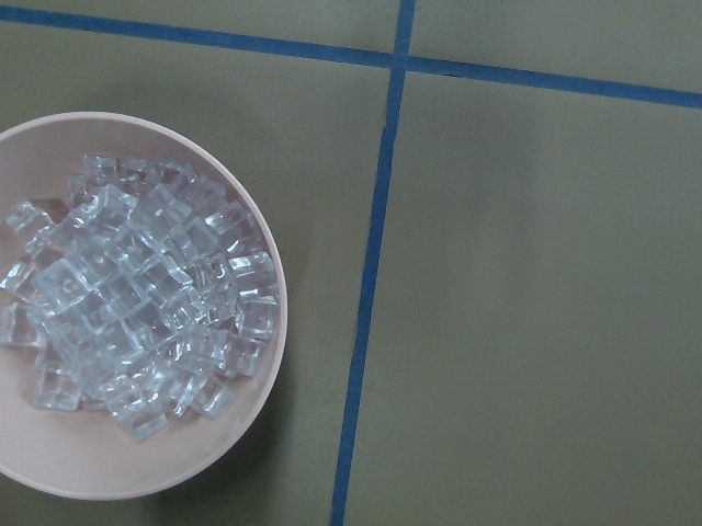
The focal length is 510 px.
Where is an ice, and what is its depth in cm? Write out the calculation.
Location: (18, 331)
Edge pixels: (23, 304), (23, 346)
Apparent size = 346 - 304 = 42 px
True size ≈ 2.7 cm
Depth = focal length × true size / apparent size = 510 × 2.7 / 42 = 32.8 cm
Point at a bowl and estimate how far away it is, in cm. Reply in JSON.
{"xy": [77, 455], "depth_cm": 29.9}
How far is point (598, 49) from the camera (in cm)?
34.5
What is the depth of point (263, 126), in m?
0.351
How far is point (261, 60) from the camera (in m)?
0.349
